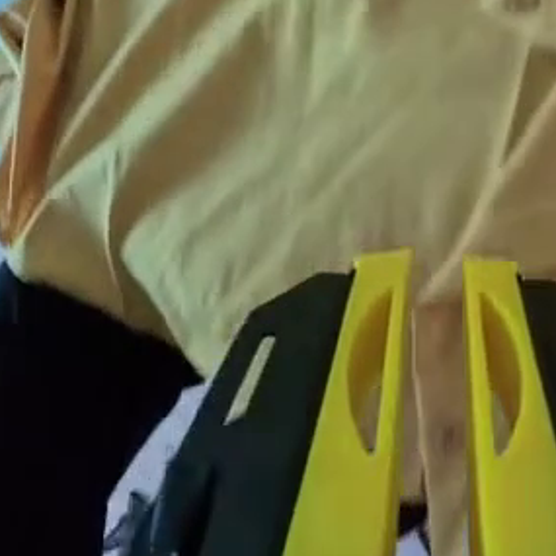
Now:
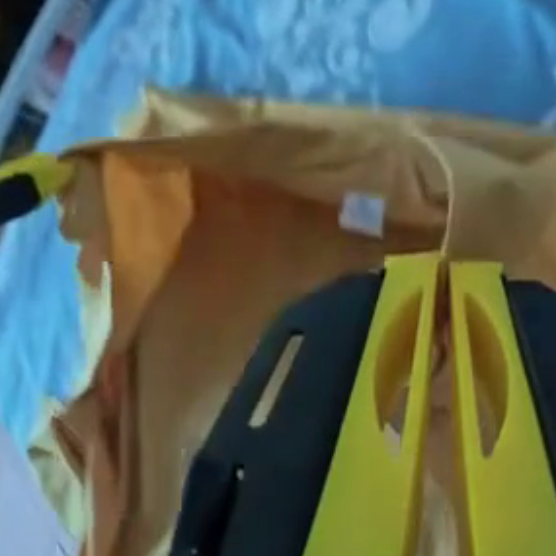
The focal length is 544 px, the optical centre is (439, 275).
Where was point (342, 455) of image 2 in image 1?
moved
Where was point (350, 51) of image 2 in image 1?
out of view
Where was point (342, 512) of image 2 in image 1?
moved
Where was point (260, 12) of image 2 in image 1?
out of view
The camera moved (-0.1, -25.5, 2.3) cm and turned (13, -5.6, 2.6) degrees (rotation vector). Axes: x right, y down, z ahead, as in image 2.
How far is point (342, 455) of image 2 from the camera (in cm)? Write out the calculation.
In image 1: it moved, so can't triangulate
Depth ~ 7.3 cm
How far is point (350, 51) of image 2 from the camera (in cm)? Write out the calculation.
In image 1: out of view, so can't triangulate
Depth ~ 41.9 cm
